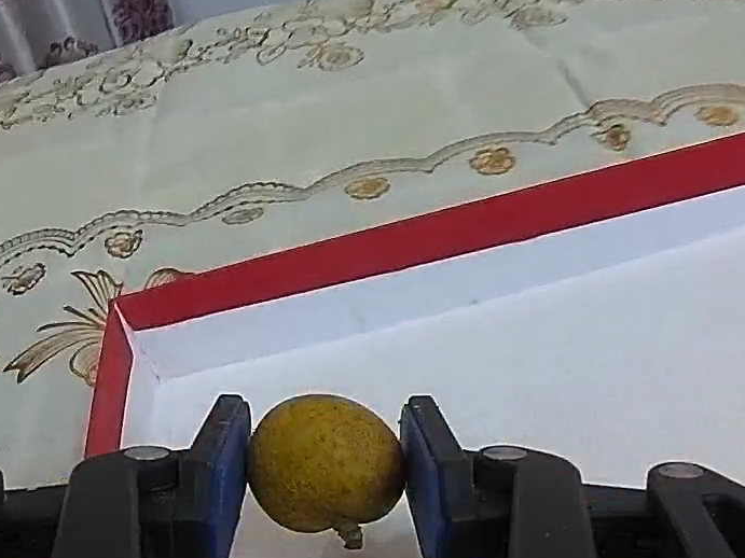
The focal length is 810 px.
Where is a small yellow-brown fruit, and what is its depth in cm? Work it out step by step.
Pixel: (321, 460)
Edges: (305, 531), (347, 400)
Size in pixels = √((347 - 305)² + (531 - 400)²) = 138 px
Actual size ≈ 2.4 cm
Depth = focal length × actual size / size in pixels = 810 × 2.4 / 138 = 14.1 cm
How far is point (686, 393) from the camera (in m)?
0.208
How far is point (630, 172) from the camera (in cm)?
24.8
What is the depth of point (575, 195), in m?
0.249
